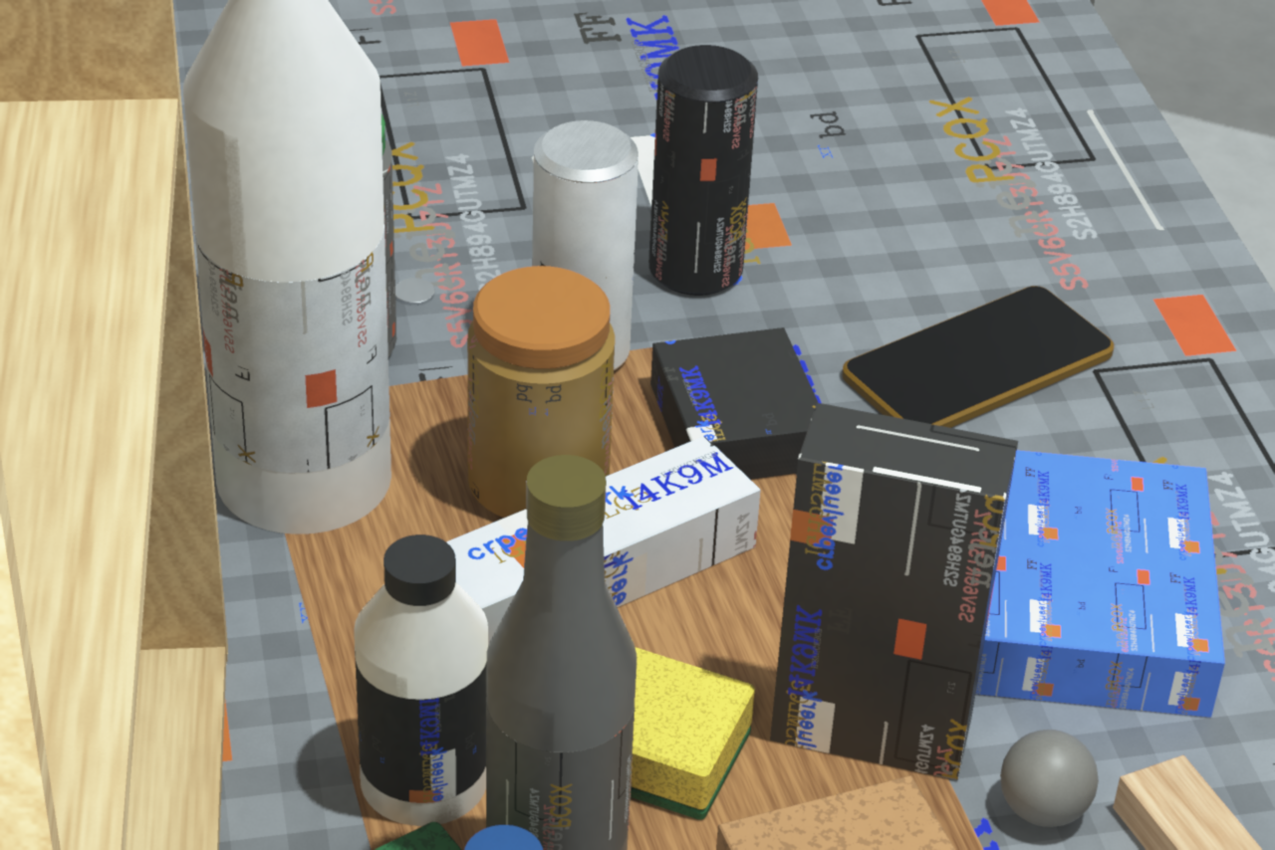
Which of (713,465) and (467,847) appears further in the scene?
(713,465)

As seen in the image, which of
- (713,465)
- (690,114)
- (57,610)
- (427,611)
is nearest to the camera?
(57,610)

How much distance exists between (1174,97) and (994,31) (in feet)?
5.238

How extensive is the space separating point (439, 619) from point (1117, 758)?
12.92 inches

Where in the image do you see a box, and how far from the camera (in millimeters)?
(1106, 587), 1251 millimeters

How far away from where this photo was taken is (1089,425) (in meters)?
1.401

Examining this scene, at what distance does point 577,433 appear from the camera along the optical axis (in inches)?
50.60

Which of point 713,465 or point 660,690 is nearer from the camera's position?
point 660,690

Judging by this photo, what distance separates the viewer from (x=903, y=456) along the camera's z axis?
1.111 meters

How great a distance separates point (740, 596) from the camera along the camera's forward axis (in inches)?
50.78

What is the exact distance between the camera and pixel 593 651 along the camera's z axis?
1.031 meters

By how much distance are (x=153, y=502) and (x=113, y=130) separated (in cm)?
21.1

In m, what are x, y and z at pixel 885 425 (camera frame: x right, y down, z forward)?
(0.105, 0.000, 1.126)

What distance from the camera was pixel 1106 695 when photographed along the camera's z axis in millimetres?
1236

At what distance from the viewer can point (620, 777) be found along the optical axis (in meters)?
1.079

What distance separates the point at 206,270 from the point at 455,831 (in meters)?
0.285

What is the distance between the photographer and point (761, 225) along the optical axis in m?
1.529

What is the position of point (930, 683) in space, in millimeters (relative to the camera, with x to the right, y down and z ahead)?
(129, 113, 1168)

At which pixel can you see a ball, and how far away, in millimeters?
[1049, 777], 1156 millimeters
